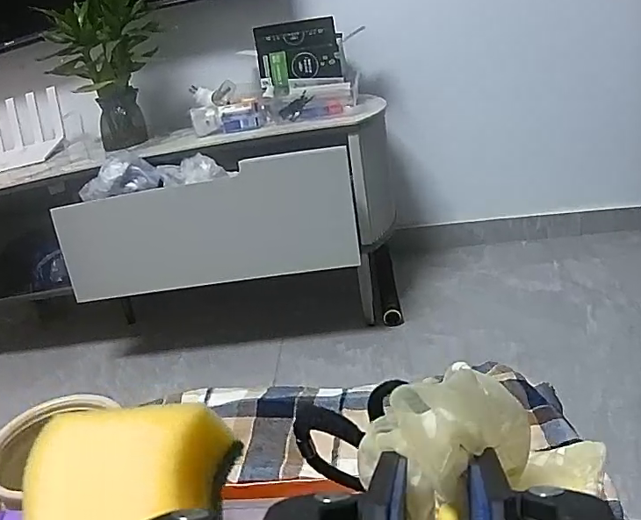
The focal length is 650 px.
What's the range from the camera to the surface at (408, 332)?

Somewhere near 4.6 feet.

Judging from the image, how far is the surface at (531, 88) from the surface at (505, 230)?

About 1.3 feet, straight-line.

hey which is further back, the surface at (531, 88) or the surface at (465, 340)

I think the surface at (531, 88).

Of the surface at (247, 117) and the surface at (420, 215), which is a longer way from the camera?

The more distant is the surface at (420, 215).

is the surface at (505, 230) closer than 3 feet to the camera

No.

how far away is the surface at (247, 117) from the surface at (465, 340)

About 2.2 feet.

